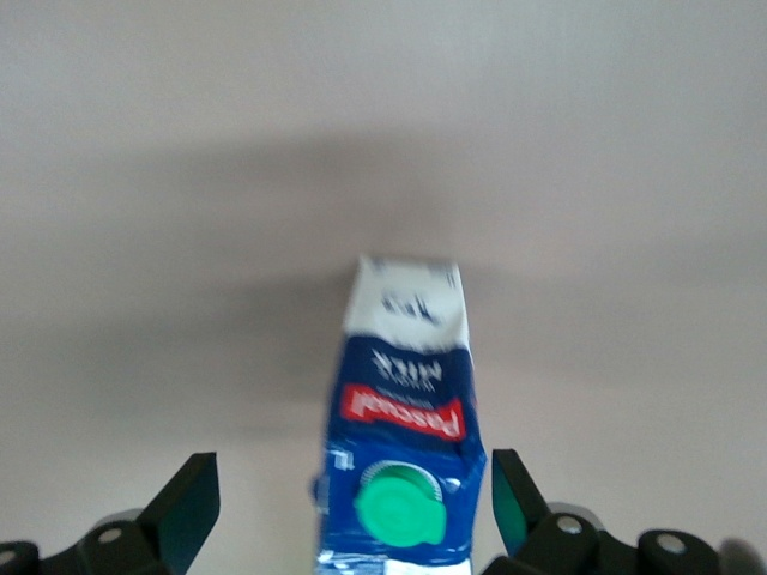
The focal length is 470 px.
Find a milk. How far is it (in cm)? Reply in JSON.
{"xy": [402, 461], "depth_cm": 19.6}
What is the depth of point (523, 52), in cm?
29.4
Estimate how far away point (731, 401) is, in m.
0.394
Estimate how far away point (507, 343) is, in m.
0.379
